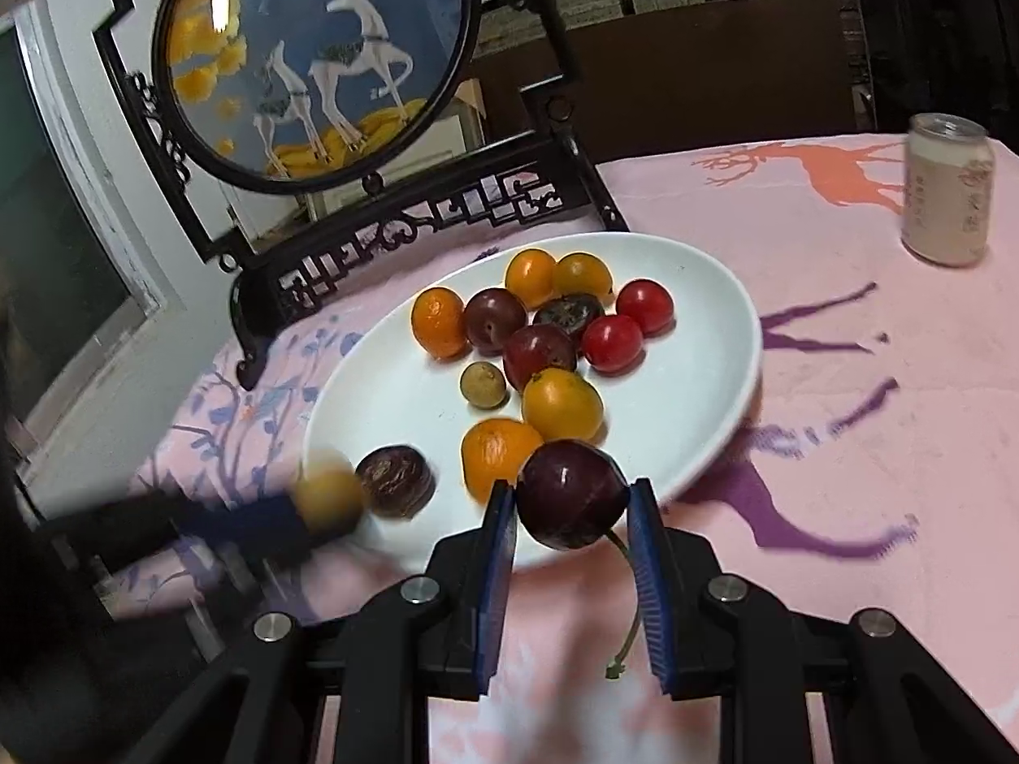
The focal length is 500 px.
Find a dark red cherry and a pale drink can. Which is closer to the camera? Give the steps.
Dark red cherry: pixel (572, 494), depth ≈ 11.7 cm
Pale drink can: pixel (948, 200), depth ≈ 22.9 cm
Depths: 11.7 < 22.9
Answer: dark red cherry
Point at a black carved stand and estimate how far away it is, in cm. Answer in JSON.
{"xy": [314, 42], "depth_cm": 31.0}
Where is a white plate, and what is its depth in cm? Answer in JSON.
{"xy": [688, 278], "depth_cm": 28.8}
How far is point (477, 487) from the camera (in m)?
0.20
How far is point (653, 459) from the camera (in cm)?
21.5
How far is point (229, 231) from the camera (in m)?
0.40
